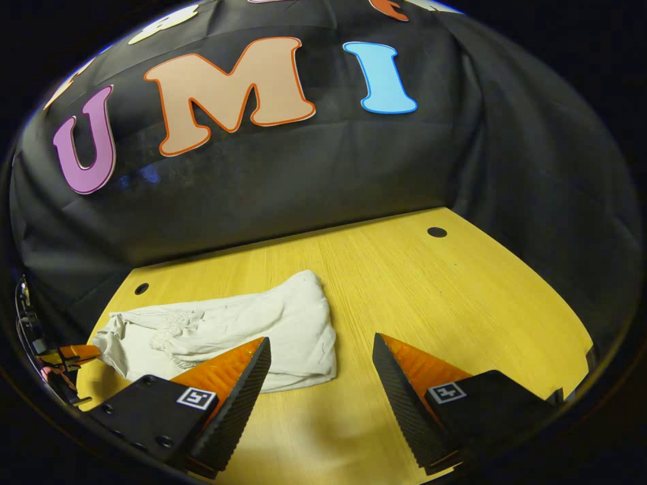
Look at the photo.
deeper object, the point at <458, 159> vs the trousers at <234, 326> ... point at <458, 159>
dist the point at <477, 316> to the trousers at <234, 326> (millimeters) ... 408
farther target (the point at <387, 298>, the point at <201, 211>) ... point at <201, 211>
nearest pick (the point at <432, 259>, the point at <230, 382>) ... point at <230, 382>
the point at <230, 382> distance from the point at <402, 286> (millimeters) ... 365
